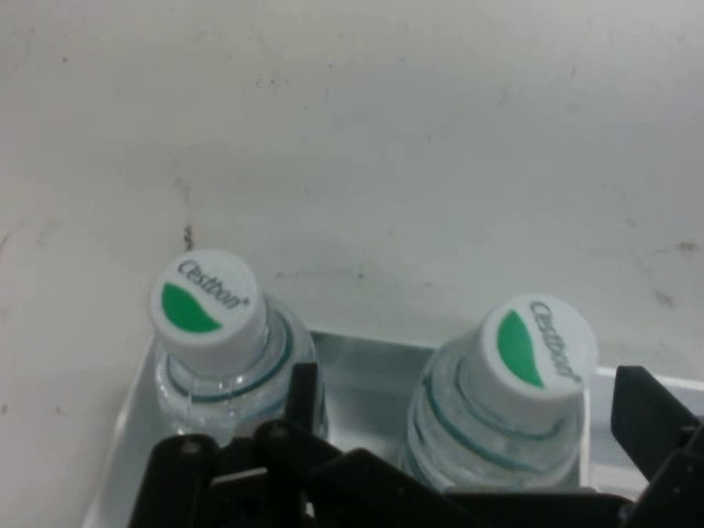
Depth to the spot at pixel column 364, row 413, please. 35.5 cm.
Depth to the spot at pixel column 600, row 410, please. 32.8 cm.
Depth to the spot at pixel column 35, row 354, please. 37.5 cm.
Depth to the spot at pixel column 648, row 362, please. 36.3 cm.
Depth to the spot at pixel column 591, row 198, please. 41.1 cm.
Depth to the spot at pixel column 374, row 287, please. 38.7 cm.
